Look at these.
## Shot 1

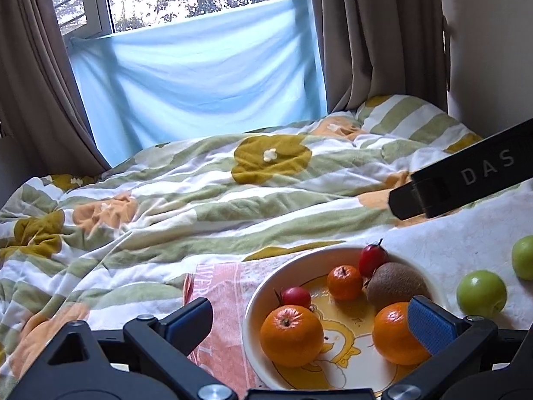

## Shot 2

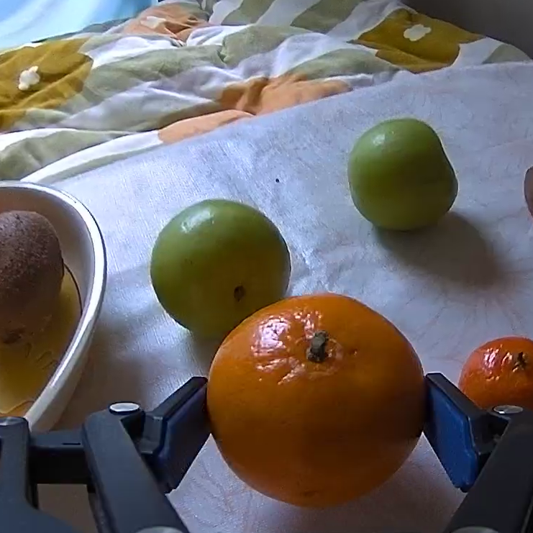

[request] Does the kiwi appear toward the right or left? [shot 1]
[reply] right
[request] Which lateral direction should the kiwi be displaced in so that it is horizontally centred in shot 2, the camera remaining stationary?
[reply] right
